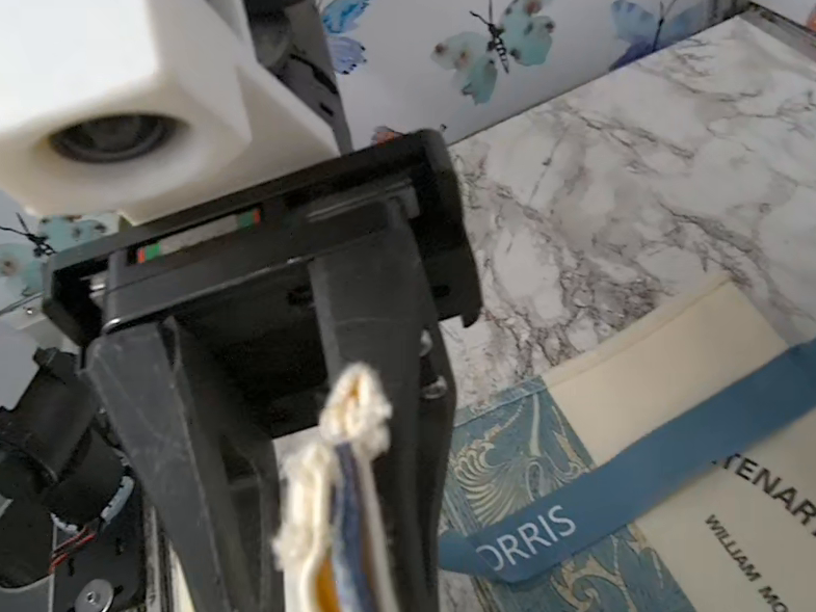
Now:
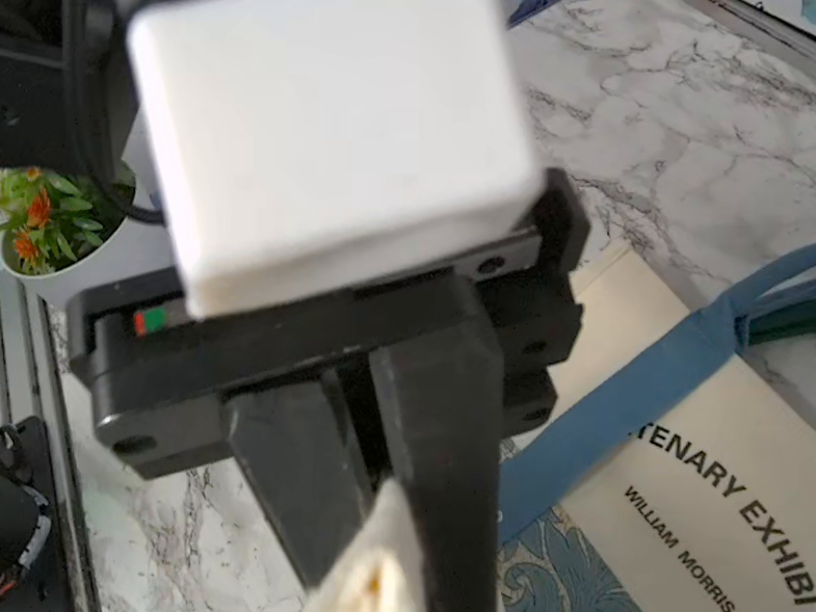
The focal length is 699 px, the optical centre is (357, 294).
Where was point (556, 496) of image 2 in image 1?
[631, 514]
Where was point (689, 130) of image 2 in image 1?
[798, 175]
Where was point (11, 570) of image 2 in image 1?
[93, 523]
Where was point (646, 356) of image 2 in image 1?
[735, 388]
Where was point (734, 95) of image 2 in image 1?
out of view
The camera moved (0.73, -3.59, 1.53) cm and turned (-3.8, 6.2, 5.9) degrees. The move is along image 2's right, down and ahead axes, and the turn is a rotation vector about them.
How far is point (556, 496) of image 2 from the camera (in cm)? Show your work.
In image 1: (631, 514)
Lens distortion: small, but non-square pixels can throw off triangulation
Depth by eye ≈ 43.8 cm
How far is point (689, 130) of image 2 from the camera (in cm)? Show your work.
In image 1: (798, 175)
Lens distortion: small, but non-square pixels can throw off triangulation
Depth by eye ≈ 60.5 cm
